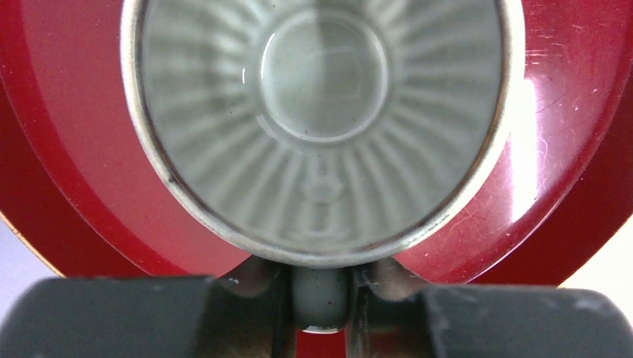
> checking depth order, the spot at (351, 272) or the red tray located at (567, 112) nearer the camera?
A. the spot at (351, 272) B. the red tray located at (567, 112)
A
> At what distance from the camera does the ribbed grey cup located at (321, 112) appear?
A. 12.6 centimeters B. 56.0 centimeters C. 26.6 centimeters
A
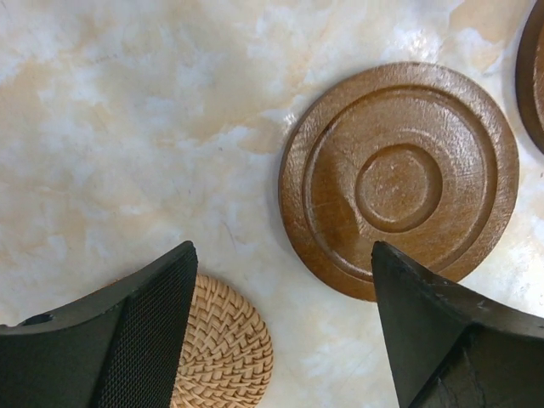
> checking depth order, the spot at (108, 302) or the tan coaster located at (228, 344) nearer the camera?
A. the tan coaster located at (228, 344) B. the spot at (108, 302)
B
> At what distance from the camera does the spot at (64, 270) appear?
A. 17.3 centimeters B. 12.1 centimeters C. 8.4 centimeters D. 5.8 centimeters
A
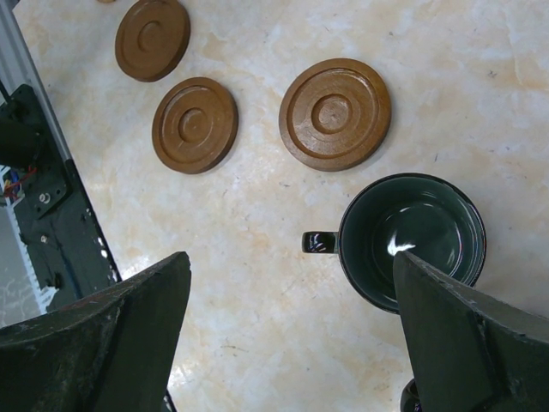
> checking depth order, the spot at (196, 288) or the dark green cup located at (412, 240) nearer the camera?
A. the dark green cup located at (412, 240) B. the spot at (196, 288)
A
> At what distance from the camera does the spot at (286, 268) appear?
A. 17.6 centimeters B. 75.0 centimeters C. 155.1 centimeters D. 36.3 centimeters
D
